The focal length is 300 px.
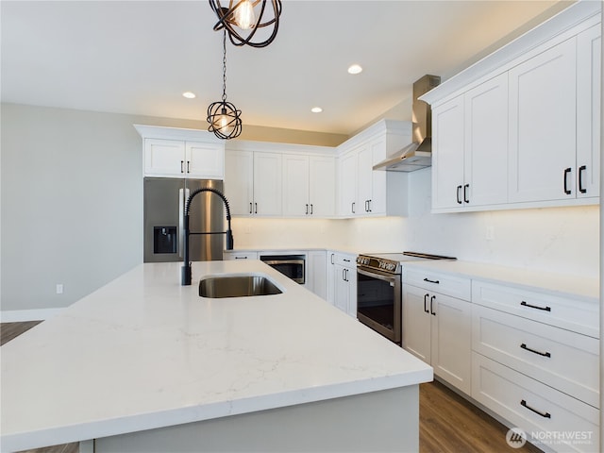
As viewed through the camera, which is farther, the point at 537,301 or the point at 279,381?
the point at 537,301

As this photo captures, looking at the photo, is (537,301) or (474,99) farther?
(474,99)

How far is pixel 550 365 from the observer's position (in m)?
1.59

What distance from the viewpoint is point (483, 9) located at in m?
2.19

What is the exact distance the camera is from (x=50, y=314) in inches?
160

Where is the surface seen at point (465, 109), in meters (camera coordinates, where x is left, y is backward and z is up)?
(-1.33, -2.46, 0.95)

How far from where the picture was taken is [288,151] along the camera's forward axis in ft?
15.1

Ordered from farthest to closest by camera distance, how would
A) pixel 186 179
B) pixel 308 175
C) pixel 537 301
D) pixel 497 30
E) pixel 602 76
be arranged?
pixel 308 175 → pixel 186 179 → pixel 497 30 → pixel 537 301 → pixel 602 76

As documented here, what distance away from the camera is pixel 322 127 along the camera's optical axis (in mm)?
4941

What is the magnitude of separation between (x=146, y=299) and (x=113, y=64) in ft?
9.08

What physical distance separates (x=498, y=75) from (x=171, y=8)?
2.40m

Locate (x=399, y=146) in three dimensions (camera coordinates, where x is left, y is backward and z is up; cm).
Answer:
(-115, -356, 93)

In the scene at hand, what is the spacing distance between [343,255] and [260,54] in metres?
2.49

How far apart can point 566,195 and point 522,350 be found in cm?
92

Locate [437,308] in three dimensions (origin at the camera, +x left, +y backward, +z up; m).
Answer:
(-1.04, -2.34, -0.63)

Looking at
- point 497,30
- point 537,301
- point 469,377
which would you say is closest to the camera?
point 537,301

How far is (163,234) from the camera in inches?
151

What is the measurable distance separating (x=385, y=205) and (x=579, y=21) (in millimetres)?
2172

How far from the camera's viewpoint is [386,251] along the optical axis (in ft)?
13.0

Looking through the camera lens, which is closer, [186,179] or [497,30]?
[497,30]

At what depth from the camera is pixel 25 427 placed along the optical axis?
0.50m

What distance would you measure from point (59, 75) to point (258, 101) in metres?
2.11

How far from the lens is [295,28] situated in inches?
95.7
